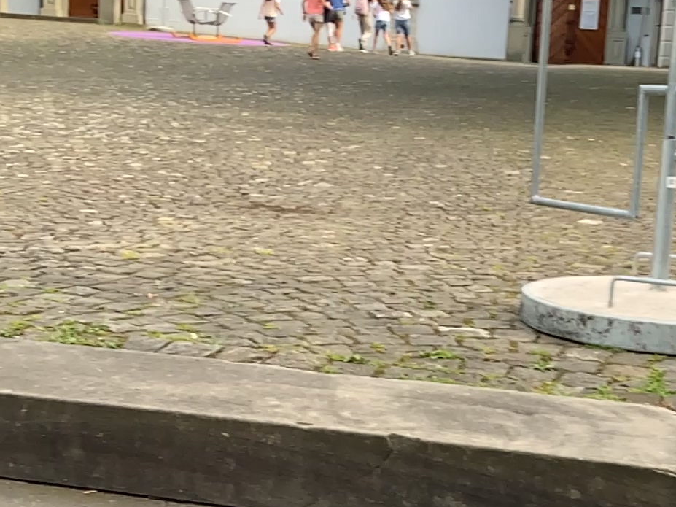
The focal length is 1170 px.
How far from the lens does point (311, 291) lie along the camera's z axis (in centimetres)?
311

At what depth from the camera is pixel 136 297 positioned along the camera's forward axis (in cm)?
293

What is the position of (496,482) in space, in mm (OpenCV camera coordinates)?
(233, 336, 1701)

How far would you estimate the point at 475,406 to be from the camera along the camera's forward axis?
1950 mm

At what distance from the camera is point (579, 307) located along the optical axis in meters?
2.53

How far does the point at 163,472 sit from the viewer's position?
6.06 feet

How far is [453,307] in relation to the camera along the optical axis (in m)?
2.95

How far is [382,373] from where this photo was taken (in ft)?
7.27

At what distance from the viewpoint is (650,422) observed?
1824 millimetres

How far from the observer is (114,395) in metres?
1.93
